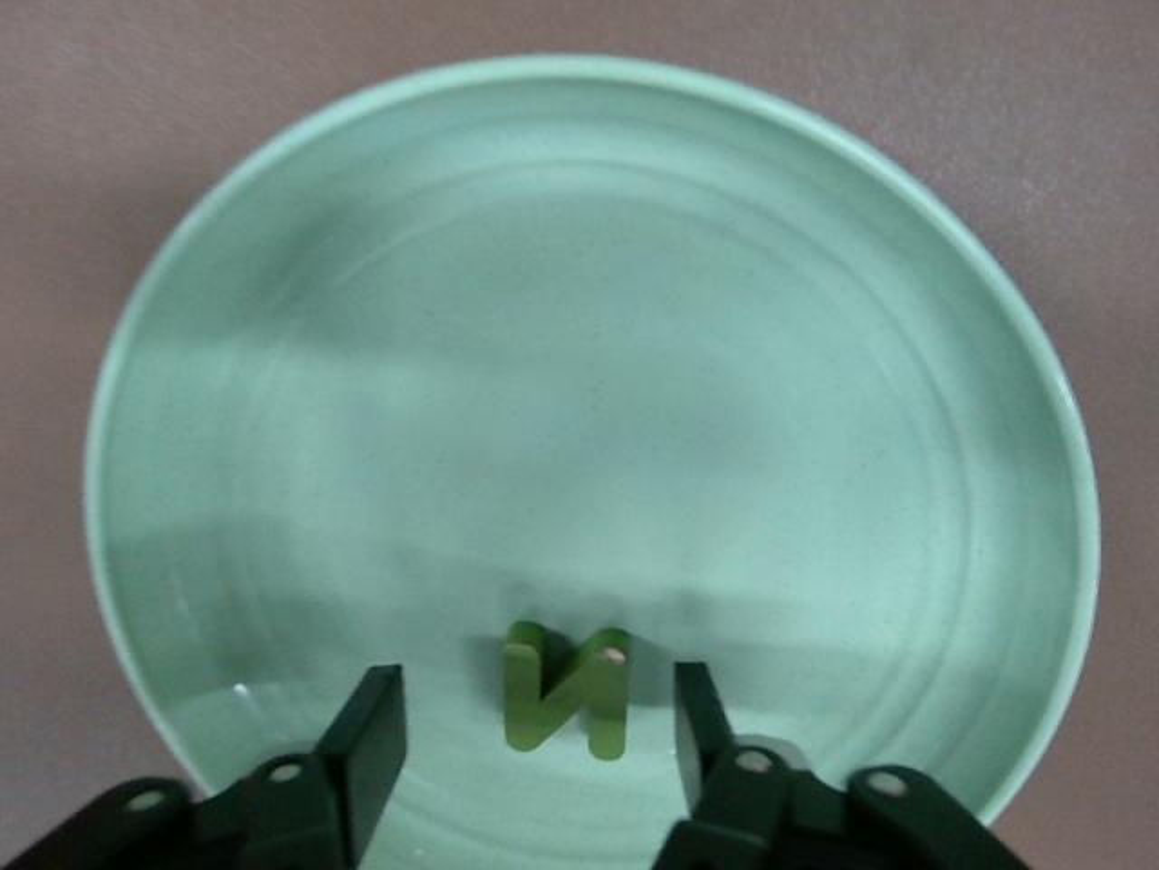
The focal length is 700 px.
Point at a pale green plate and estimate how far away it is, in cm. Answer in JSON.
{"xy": [576, 345], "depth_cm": 14.6}
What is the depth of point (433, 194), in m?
0.135
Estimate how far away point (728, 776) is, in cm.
10.9
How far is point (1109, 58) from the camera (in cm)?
12.3
